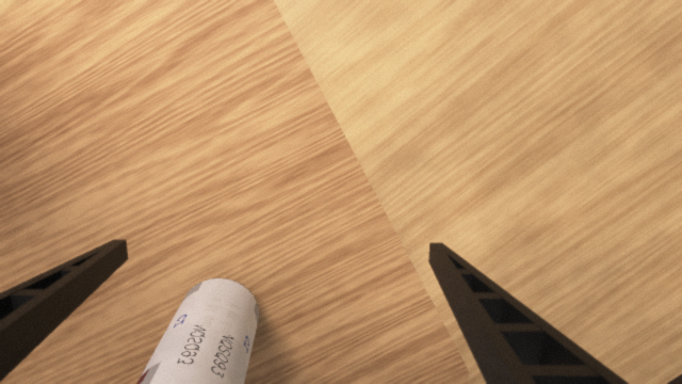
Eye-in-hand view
The camera depth at the can at (207, 337) is 0.25 metres.
The camera depth at pixel (611, 19) is 0.29 metres.
The camera depth at pixel (474, 117) is 0.30 metres.
The camera depth at pixel (198, 350) is 0.24 metres.
The camera depth at pixel (279, 223) is 0.31 metres.
